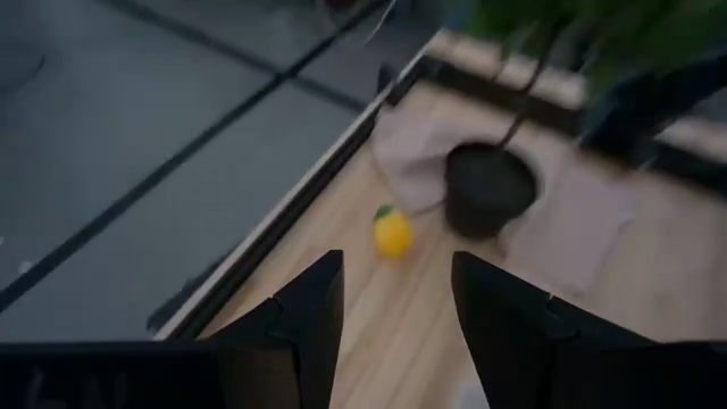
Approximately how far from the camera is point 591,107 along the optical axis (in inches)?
26.23

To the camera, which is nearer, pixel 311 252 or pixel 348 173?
pixel 311 252

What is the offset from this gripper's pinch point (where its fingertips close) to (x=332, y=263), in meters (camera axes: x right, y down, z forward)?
(-0.019, -0.005, -0.014)

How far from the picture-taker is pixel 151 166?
1639 mm

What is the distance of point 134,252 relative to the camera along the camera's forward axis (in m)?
1.39

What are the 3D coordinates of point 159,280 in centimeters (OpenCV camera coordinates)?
(-75.7, 26.3, 134.0)

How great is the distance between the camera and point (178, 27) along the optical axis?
2303 mm

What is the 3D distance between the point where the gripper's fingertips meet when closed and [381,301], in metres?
0.36

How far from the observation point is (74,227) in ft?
4.72

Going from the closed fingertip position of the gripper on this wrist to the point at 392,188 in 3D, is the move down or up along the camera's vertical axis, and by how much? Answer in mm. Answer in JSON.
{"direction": "up", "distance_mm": 49}

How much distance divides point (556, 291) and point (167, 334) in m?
0.47

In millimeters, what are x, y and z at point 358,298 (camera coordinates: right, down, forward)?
(-10, 111, 454)

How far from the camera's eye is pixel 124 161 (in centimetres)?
164.6

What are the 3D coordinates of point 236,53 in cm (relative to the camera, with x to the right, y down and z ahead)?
(-77.1, -91.9, 218.2)

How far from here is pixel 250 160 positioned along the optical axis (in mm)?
1695

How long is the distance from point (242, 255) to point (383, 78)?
1.390ft

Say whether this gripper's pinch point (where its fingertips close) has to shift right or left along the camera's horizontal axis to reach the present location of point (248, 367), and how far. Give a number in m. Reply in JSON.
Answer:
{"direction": "left", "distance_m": 0.024}

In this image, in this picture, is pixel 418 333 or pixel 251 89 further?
pixel 251 89

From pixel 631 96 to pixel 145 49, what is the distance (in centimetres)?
245.7

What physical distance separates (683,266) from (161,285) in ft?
4.77

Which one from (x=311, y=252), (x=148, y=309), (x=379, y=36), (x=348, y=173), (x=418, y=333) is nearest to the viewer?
(x=418, y=333)

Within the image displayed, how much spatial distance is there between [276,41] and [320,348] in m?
2.51

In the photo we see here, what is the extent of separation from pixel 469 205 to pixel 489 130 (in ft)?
0.87

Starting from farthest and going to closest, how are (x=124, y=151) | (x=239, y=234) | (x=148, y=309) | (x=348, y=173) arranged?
1. (x=124, y=151)
2. (x=239, y=234)
3. (x=148, y=309)
4. (x=348, y=173)

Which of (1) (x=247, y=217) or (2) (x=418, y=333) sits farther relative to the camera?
(1) (x=247, y=217)

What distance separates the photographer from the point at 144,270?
1357 mm

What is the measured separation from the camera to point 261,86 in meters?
2.02
